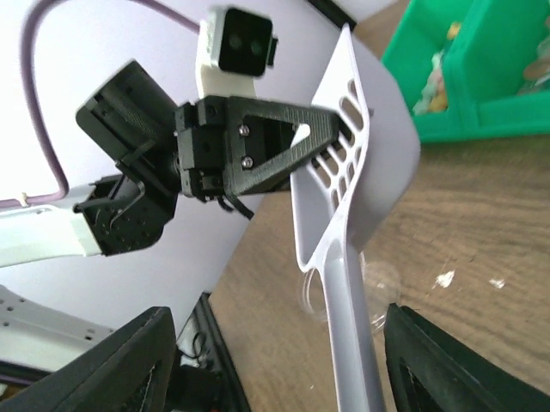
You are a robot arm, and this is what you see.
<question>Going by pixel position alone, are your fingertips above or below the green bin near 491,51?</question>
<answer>In the photo, the fingertips are below the green bin near 491,51.</answer>
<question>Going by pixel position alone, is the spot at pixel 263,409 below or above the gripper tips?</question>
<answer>The spot at pixel 263,409 appears below the gripper tips in the image.</answer>
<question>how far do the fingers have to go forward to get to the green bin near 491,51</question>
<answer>About 24.5 cm.</answer>
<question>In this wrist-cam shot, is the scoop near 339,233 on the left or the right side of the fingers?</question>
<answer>right</answer>
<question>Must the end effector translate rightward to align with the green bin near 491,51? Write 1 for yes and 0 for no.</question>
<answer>1</answer>
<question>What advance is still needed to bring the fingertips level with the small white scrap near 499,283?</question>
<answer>That'd be 12.9 cm.</answer>
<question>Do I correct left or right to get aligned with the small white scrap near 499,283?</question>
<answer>That's right.</answer>
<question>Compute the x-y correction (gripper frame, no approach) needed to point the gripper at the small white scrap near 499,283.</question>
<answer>Move the gripper 16.5 cm right and 8.5 cm down.</answer>
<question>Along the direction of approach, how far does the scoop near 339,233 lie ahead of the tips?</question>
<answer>Approximately 3.5 cm.</answer>
